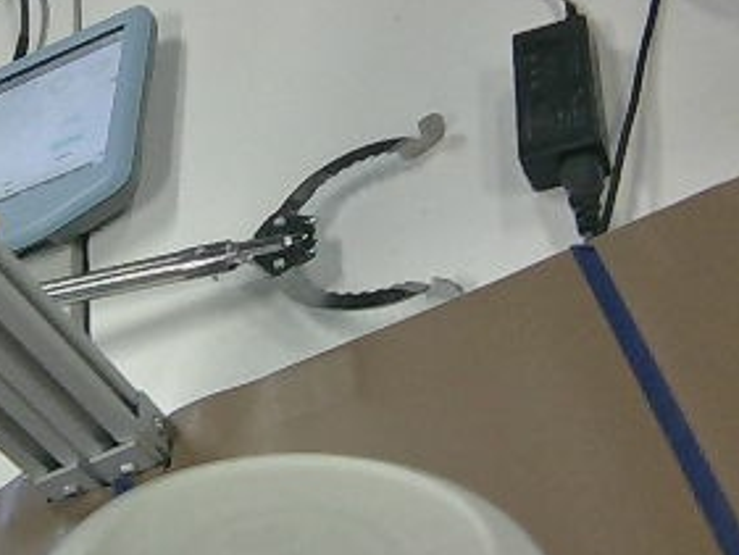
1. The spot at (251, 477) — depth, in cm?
About 14.9 centimetres from the camera.
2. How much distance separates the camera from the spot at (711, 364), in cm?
The spot at (711, 364) sits about 50.7 centimetres away.
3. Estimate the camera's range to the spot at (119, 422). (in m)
Depth: 0.555 metres.
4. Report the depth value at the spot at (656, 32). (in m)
Its depth is about 0.740 metres.
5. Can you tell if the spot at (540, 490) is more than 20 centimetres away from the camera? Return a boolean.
true
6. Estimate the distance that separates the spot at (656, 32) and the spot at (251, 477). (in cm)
Roughly 64.2 centimetres.
